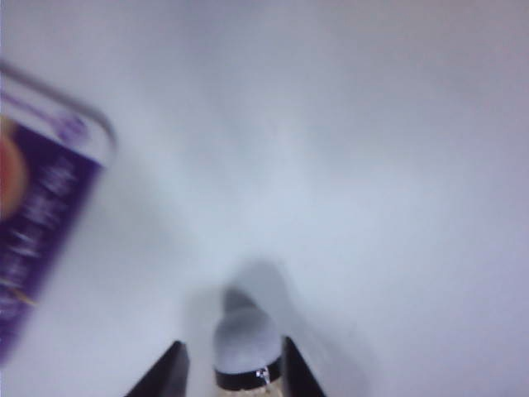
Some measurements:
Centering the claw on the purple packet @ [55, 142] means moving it 70 mm left and 30 mm up.
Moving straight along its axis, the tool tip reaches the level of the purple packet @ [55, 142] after 65 mm.
